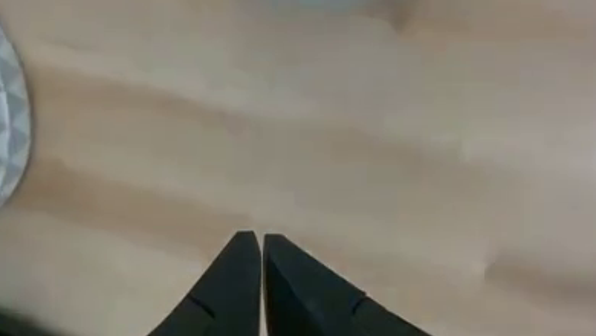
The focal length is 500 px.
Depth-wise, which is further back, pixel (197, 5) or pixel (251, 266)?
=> pixel (197, 5)
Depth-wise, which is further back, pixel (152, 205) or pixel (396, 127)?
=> pixel (152, 205)
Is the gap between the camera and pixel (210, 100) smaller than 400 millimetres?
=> yes
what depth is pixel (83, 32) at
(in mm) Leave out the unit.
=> 198
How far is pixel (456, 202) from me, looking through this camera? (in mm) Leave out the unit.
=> 174
